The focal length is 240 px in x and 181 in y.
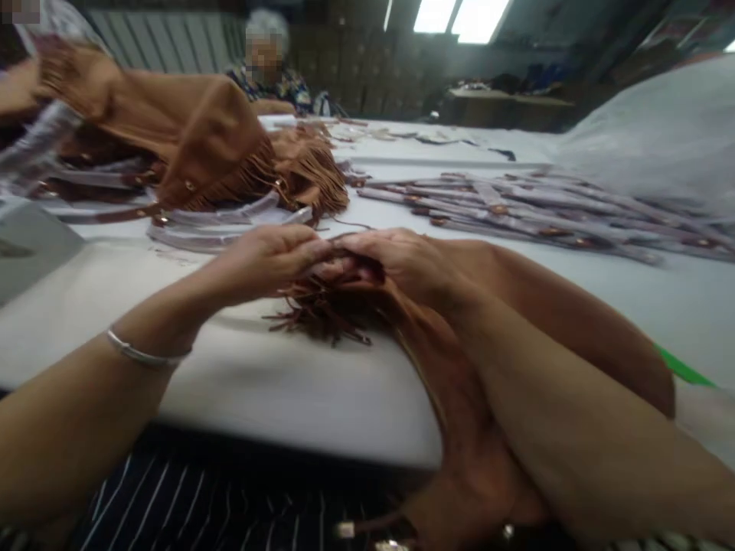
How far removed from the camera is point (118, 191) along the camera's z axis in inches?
17.01

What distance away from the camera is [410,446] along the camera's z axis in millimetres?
216

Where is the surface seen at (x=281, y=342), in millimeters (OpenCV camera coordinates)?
(-92, 97, 249)

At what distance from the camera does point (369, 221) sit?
19.43 inches

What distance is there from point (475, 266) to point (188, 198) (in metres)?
0.451

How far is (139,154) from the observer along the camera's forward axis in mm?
380

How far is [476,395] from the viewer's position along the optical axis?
0.228 meters

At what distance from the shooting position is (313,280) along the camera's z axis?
0.892ft

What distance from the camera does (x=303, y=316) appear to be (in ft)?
0.909

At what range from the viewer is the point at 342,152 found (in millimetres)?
848

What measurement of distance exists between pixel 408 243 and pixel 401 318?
0.129m

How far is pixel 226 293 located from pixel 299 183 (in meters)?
0.406

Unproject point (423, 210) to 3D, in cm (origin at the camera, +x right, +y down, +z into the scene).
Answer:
(11.0, -18.0, 53.7)

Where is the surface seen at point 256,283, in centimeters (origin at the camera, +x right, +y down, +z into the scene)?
(-7.8, 0.7, 16.0)

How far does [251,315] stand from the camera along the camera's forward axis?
0.892 ft

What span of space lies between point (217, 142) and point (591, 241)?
687 mm
